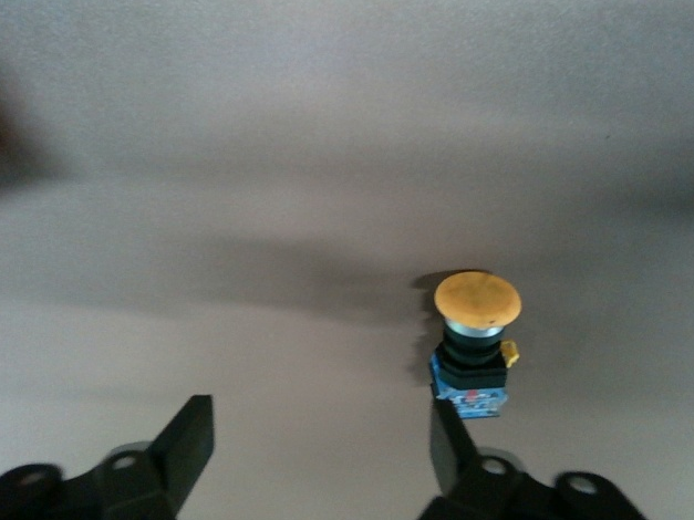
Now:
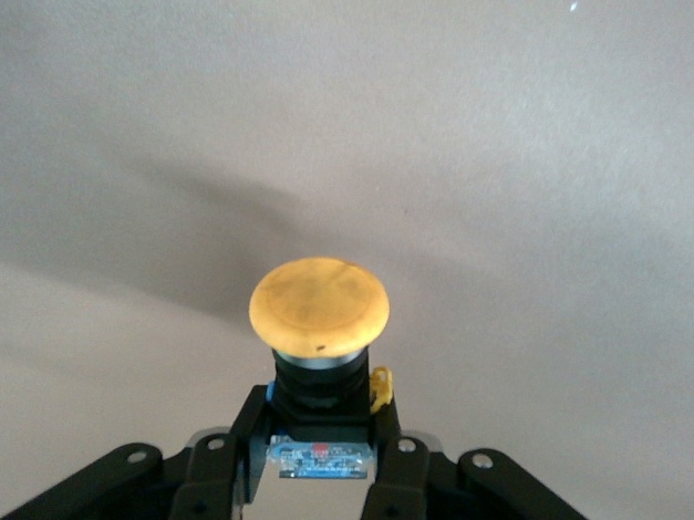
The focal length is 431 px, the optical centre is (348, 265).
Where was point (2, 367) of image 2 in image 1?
[234, 406]
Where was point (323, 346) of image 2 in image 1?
moved
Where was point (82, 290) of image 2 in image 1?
[286, 322]
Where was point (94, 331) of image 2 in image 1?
[305, 355]
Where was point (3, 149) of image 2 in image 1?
[186, 217]
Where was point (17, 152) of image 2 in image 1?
[198, 215]
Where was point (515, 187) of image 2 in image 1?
out of view
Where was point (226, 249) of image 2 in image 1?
[417, 242]
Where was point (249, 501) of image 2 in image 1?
on the gripper
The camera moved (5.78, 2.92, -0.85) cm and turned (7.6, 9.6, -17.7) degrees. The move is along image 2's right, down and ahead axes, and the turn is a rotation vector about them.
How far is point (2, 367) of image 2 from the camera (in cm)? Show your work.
In image 1: (234, 406)
Lens distortion: small
Without the rotation = (234, 406) rotated by (-7.6, -9.6, 17.7) degrees = (92, 425)
Shift in x = 92 - 2 = 90 px
Pixels from centre = 92 - 348 = -256 px
Depth = (focal length · move right - pixels from centre · move ahead) / shift = (431 · 5.78 - (-256) · (-0.85)) / 90 = (2491.18 - 217.6) / 90 = 2273.58 / 90 = 25.3 cm
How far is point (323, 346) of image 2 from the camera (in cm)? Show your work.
In image 1: it moved, so can't triangulate
Estimated depth ≈ 10.9 cm
